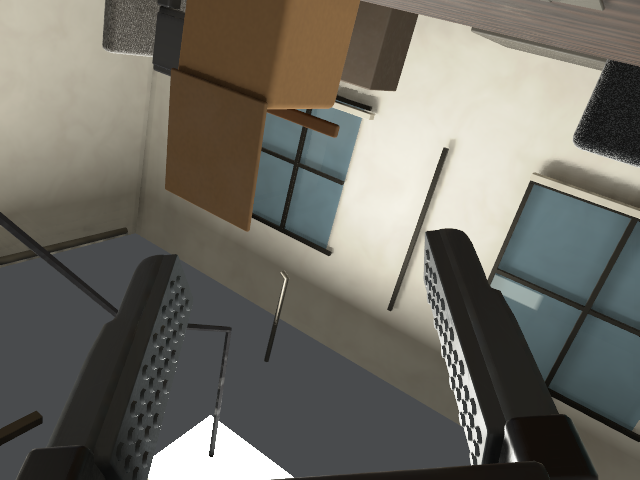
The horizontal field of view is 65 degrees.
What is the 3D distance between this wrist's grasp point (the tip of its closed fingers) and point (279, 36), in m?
0.340

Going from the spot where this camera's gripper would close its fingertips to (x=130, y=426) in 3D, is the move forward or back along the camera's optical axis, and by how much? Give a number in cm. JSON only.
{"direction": "back", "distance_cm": 3.8}

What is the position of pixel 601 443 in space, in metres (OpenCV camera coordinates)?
(1.943, 1.405, 3.439)

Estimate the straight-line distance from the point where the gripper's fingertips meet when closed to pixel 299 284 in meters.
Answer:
4.417

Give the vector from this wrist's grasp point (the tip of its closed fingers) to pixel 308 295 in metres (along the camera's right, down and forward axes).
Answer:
(-0.100, 0.494, 4.369)

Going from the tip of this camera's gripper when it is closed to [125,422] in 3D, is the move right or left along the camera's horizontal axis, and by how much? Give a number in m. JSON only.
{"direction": "left", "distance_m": 0.031}

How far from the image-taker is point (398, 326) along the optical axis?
13.384ft

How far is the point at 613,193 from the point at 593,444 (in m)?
1.759

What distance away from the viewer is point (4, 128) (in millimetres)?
3953

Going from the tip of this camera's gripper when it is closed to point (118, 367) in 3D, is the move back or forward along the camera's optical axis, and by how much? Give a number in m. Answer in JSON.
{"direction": "back", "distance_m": 0.033}

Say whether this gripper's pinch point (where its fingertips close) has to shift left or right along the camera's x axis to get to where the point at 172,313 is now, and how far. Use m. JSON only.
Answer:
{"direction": "left", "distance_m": 0.031}

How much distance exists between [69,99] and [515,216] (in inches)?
147.93

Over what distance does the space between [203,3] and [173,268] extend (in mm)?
403

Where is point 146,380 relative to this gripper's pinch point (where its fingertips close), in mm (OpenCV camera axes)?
(-31, 21, -30)

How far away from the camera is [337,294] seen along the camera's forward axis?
4329mm

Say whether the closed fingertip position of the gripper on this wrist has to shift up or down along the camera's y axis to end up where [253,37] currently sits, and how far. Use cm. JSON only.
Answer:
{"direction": "up", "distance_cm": 18.2}

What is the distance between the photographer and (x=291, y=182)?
4226mm

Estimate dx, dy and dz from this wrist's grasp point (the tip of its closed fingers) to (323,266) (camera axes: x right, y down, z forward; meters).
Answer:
(0.035, 0.224, 4.211)

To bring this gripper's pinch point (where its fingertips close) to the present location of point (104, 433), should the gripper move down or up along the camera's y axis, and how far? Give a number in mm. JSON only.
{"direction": "down", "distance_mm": 27}

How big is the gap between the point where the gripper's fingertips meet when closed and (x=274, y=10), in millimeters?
348
